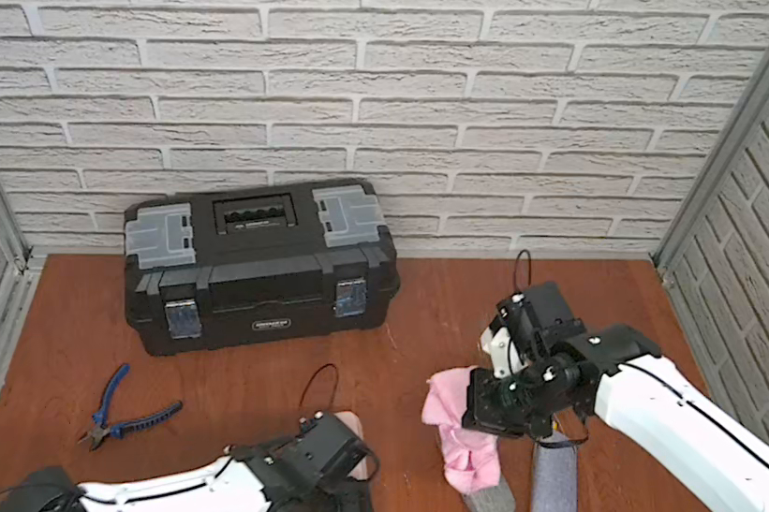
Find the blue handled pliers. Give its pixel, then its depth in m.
(99, 431), 0.986 m
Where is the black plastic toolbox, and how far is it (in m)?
(254, 265), 0.974 m
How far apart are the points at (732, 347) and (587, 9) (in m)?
0.579
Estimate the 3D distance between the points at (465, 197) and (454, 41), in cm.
29.4
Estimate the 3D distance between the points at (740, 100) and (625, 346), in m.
0.654
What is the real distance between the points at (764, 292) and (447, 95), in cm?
55.2
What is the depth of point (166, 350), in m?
1.077
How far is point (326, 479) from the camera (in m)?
0.705
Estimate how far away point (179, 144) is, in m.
1.096
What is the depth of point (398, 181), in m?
1.148
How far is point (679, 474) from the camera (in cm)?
53.6
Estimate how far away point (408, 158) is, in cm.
111.9
